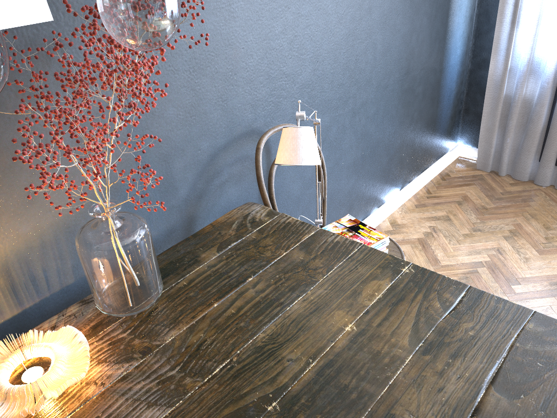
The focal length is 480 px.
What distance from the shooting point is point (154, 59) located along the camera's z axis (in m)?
0.87

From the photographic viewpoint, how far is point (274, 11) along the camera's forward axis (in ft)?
5.68

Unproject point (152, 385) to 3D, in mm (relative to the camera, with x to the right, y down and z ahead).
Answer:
(-277, 369, 1055)

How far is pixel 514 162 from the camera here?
321 centimetres

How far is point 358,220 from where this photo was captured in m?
1.94

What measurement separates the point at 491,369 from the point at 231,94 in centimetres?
118

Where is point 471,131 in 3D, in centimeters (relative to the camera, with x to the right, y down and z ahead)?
(139, -61, 346)

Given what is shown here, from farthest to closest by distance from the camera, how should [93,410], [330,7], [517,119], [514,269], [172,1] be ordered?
[517,119] → [514,269] → [330,7] → [93,410] → [172,1]

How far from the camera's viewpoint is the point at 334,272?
1.35m

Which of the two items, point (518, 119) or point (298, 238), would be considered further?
point (518, 119)

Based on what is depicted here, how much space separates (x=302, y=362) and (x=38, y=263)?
2.58 ft

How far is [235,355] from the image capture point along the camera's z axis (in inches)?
43.9

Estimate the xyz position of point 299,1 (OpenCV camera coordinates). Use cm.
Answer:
(8, -81, 182)

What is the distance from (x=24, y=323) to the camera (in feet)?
4.45

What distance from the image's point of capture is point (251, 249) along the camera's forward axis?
1473mm

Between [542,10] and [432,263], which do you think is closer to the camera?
[432,263]

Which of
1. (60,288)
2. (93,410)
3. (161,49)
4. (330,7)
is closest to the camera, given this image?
(161,49)

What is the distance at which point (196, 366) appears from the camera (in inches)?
43.1

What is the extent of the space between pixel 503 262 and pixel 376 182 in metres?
0.79

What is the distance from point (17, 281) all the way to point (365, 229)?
1.20 metres

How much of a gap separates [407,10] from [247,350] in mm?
2026

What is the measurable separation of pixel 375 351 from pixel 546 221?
2159 mm
